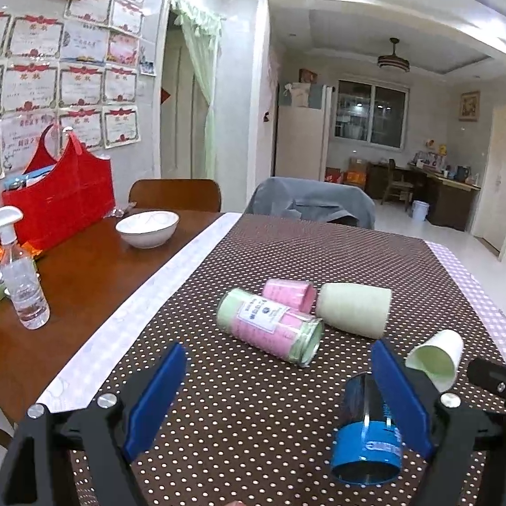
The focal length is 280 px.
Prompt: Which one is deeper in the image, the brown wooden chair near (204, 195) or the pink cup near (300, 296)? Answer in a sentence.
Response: The brown wooden chair, it's more distant.

